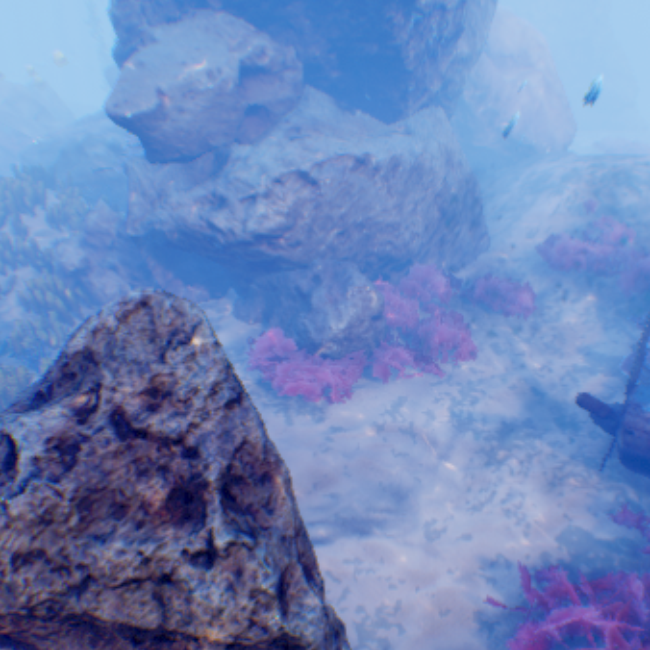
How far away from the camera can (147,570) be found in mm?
3075

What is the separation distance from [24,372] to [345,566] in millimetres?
6497

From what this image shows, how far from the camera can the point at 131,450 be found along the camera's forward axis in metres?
3.34

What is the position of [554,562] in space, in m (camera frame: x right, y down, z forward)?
(2.88, 2.98, 7.10)

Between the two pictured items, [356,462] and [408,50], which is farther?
[408,50]

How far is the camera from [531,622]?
598 centimetres

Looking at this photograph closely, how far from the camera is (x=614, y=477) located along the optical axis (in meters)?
8.47

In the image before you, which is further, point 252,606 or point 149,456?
point 149,456

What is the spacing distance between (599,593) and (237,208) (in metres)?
8.36

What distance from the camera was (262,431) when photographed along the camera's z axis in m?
3.66

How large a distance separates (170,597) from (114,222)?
11774 mm

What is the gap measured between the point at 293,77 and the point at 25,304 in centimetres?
702

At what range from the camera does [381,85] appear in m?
14.8

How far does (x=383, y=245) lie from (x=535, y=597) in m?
8.00

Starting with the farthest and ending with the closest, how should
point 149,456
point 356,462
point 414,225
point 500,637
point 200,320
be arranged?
point 414,225 → point 356,462 → point 500,637 → point 200,320 → point 149,456

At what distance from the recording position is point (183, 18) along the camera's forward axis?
13059mm

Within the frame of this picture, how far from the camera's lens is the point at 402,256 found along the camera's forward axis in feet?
43.1

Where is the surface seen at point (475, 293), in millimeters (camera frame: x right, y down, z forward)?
(3465, -684, 13712)

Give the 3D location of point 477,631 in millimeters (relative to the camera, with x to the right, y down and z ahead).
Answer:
(1677, 3381, 6270)

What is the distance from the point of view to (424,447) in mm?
9391

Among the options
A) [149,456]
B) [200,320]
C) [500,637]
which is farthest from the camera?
[500,637]

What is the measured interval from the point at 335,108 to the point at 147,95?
393 cm

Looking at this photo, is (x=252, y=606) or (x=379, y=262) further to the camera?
(x=379, y=262)
